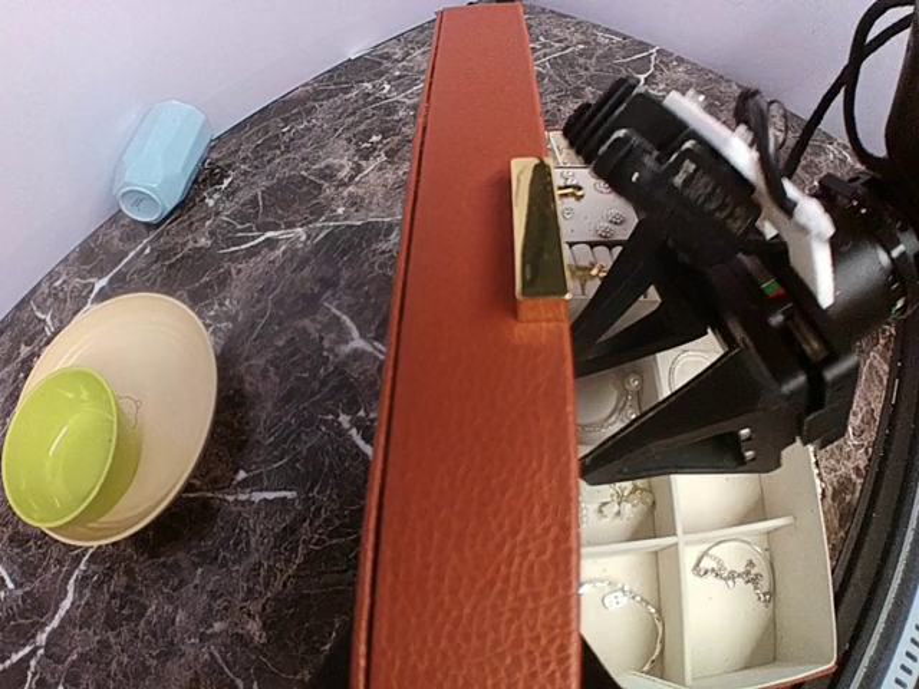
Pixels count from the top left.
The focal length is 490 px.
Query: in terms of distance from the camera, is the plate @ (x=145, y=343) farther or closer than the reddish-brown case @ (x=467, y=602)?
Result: farther
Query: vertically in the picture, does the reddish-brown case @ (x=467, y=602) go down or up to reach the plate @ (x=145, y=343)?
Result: up
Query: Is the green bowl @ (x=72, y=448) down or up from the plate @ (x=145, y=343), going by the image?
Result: down
